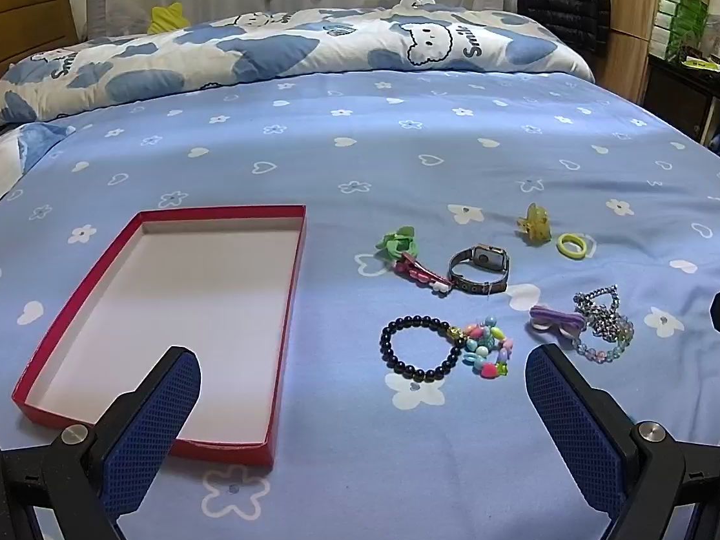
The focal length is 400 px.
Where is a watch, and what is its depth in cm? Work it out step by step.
Pixel: (488, 257)
Endpoints: (449, 264), (508, 274)
Size in pixels = sqrt((508 - 449)^2 + (274 - 264)^2) = 60 px
Physical size: about 6.1 cm
Distance = focal length * physical size / size in pixels = 400 * 6.1 / 60 = 40.7 cm
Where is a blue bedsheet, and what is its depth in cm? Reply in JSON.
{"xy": [406, 505], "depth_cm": 19.3}
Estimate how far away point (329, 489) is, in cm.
20.2
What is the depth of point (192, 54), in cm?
94.7
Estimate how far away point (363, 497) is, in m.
0.20
